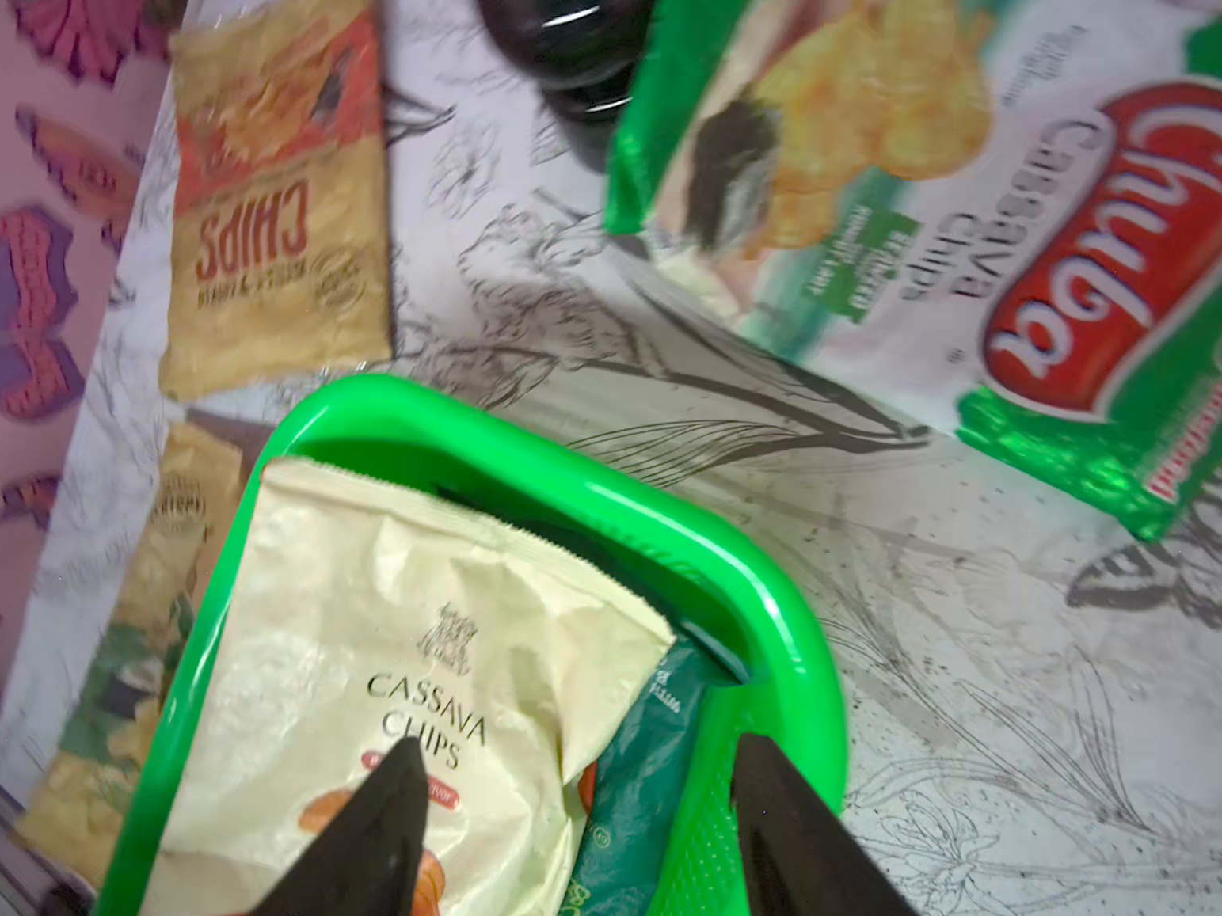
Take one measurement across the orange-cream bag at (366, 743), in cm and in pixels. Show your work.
Real size ~ 17.2 cm
Opposite edges: (206, 699), (580, 804)
Apparent size = sqrt((580 - 206)**2 + (804 - 699)**2) = 388 px
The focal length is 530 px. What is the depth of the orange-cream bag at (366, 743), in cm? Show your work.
Depth = focal length * real size / apparent size = 530 * 17.2 / 388 = 23.5 cm
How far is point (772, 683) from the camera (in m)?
0.173
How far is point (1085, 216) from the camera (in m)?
0.211
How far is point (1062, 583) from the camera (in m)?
0.217
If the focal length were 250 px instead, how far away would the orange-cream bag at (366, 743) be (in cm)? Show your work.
Depth = focal length * real size / apparent size = 250 * 17.2 / 388 = 11.1 cm
